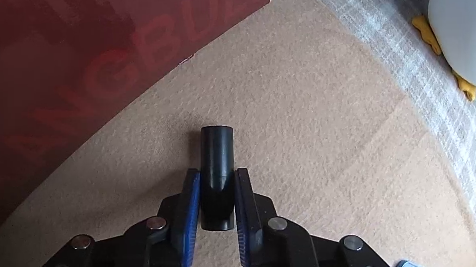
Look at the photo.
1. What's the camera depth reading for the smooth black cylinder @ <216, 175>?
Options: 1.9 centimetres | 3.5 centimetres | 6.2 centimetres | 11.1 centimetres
11.1 centimetres
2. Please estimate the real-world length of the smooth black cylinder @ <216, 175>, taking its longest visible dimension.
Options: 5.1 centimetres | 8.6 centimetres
5.1 centimetres
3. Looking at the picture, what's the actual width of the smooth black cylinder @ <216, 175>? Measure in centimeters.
1.5 centimetres
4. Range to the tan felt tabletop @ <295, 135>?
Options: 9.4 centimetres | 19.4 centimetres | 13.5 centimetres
13.5 centimetres
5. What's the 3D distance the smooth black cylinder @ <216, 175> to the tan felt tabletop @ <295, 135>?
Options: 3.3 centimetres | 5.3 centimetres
5.3 centimetres
